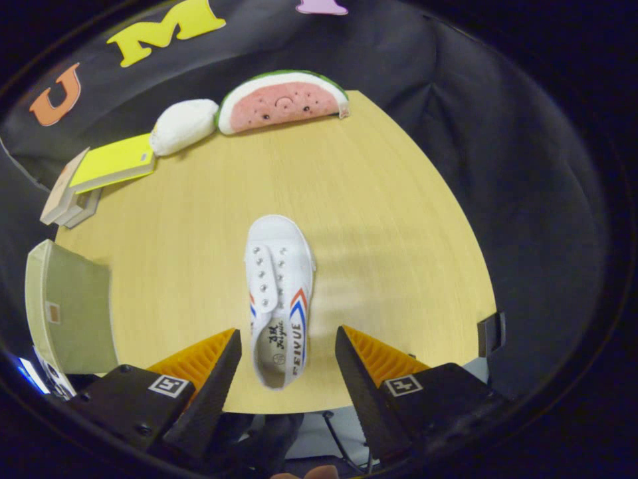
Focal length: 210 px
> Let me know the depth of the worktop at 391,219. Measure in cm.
26.2
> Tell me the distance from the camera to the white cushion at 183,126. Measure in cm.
31.5
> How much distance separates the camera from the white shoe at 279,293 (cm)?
20.7
